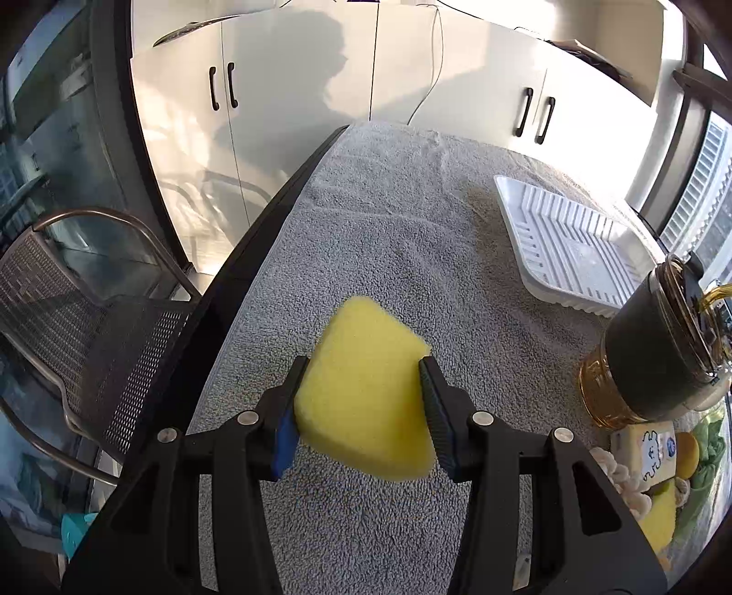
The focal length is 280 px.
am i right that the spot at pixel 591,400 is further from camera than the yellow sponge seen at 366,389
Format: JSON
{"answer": true}

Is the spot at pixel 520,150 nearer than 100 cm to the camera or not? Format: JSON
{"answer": true}

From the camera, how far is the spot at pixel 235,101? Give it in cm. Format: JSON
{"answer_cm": 54.8}

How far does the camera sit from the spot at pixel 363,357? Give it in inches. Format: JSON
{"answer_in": 4.1}

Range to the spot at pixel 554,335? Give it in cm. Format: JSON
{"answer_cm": 18.7}

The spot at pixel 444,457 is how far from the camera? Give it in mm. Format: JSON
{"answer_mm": 71}

